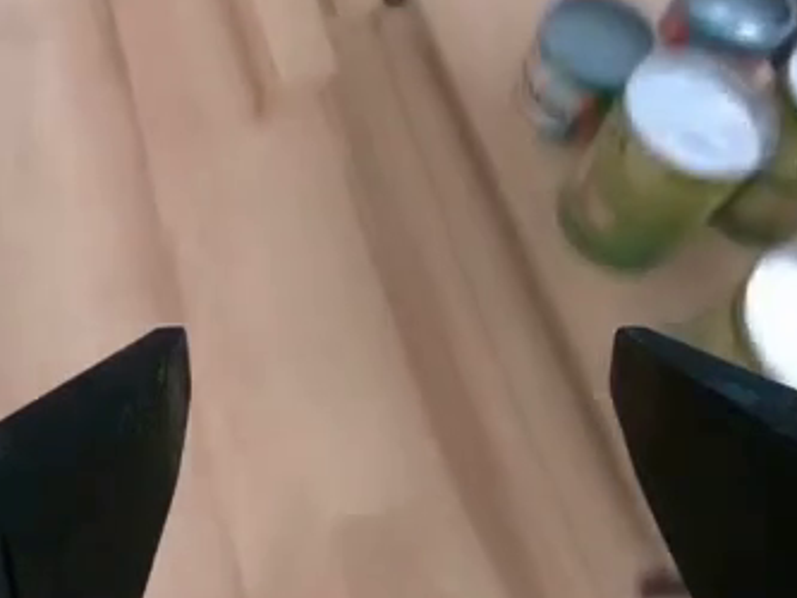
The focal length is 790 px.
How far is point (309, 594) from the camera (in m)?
0.37
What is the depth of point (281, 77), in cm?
51.4
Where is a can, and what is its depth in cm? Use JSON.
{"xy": [683, 144], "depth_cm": 33.2}
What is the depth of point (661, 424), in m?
0.09
